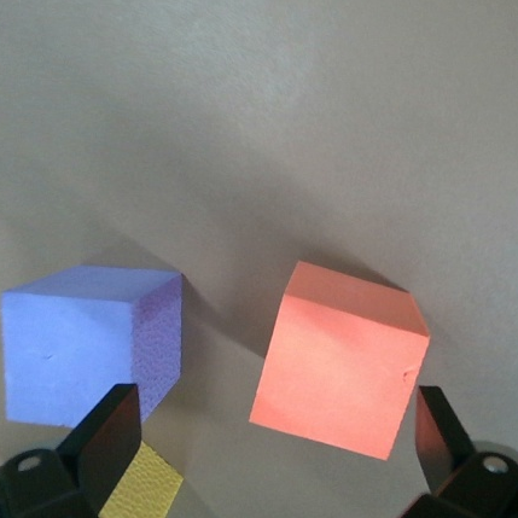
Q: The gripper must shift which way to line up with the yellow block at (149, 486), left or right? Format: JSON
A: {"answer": "left"}
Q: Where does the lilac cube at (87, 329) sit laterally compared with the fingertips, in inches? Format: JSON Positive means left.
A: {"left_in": 3.3}
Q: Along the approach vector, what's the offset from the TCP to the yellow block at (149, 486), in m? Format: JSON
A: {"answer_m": 0.080}
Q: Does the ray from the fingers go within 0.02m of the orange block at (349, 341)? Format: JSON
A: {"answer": false}
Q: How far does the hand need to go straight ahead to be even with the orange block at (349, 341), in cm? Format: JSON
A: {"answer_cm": 2.8}
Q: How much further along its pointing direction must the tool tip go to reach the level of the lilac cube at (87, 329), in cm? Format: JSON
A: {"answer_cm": 3.6}
